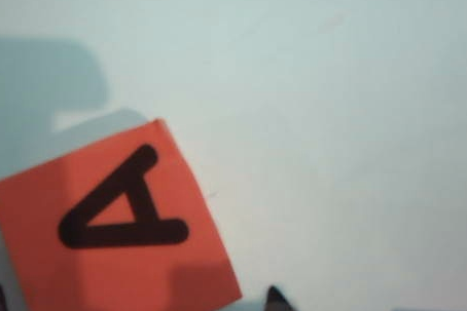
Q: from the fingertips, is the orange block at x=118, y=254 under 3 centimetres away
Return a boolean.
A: true
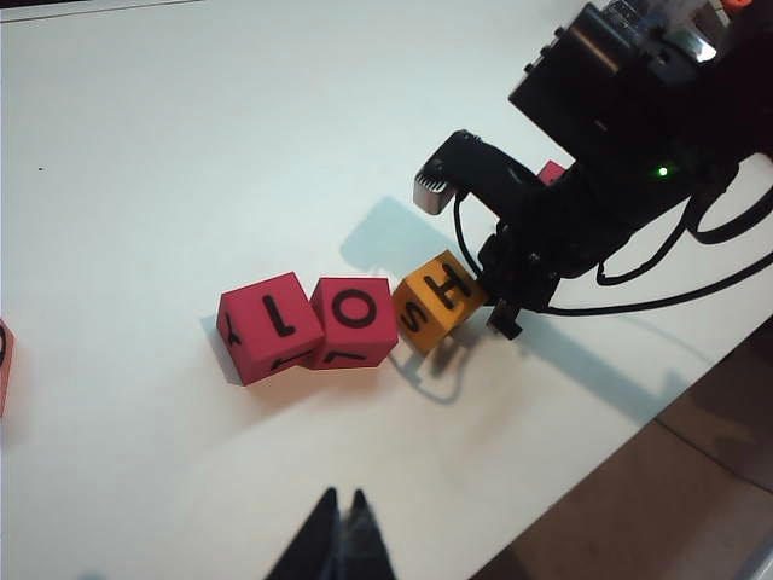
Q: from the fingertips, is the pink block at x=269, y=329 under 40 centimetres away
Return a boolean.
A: true
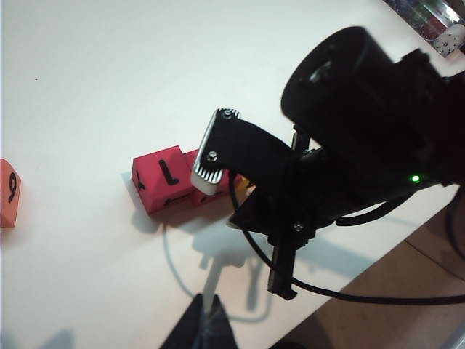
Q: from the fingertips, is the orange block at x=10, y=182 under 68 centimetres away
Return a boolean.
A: true
